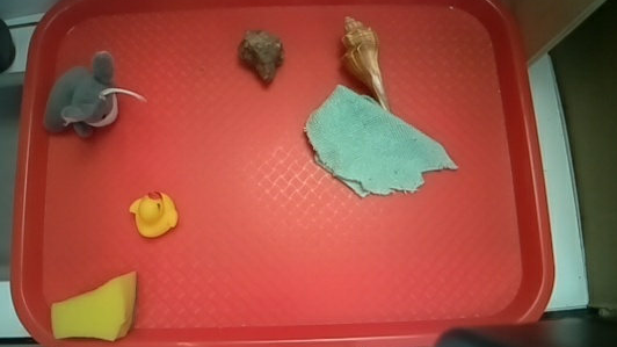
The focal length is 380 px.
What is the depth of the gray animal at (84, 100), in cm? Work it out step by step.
True size ≈ 5.0 cm
Opposite edges: (65, 73), (103, 126)
Size in the image = √((103 - 65)² + (126 - 73)²) = 65 px
Distance from the camera = focal length · true size / size in the image = 380 · 5.0 / 65 = 29.2 cm
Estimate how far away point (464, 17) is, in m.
0.309
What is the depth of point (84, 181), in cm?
29.5
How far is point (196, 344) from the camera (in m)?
0.273
